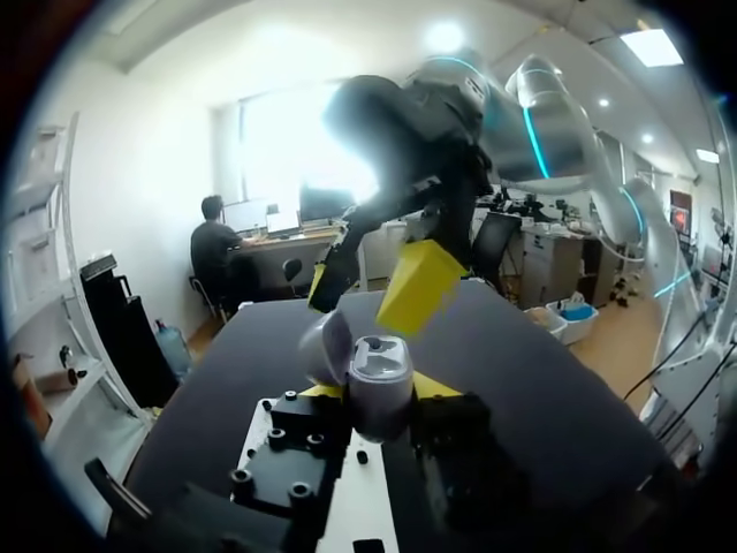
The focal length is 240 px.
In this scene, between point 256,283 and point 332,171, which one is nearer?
point 256,283

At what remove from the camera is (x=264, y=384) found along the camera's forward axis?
0.32m

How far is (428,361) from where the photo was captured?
0.35m

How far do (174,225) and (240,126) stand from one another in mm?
1537

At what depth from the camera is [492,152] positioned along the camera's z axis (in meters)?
0.24

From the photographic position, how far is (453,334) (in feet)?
1.36

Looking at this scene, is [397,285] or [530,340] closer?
[397,285]

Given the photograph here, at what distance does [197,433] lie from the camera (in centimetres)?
20.5

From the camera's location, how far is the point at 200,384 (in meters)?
0.30

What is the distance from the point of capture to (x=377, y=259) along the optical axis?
232.9 cm

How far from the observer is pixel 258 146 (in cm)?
238.0

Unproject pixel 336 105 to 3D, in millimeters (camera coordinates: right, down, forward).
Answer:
(-28, -115, 126)

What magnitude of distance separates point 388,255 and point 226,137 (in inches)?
101.35

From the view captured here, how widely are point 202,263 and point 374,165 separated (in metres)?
2.02

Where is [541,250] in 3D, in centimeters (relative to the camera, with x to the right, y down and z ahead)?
(114.7, -22.1, 142.9)

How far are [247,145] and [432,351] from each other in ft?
10.51

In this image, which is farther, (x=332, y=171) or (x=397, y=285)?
(x=332, y=171)
